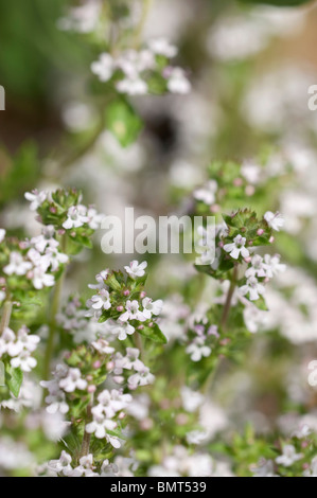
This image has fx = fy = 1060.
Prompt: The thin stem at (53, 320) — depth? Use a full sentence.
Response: Looking through the camera, the thin stem at (53, 320) is about 29.6 cm away.

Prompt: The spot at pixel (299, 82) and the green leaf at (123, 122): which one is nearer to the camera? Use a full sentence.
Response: Comparing the spot at pixel (299, 82) and the green leaf at (123, 122), the smaller distance from the camera belongs to the green leaf at (123, 122).

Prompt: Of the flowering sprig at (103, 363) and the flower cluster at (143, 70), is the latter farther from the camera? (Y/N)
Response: Y.

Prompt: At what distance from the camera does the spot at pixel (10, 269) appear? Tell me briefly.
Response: The depth of the spot at pixel (10, 269) is 25.0 cm.

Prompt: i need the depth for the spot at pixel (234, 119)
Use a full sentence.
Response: The range from the camera to the spot at pixel (234, 119) is 45.9 cm.

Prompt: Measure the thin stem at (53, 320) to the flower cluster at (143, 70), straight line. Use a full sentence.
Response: The distance of the thin stem at (53, 320) from the flower cluster at (143, 70) is about 8.8 cm.

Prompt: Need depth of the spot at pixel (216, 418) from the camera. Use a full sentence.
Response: Looking through the camera, the spot at pixel (216, 418) is about 32.4 cm away.

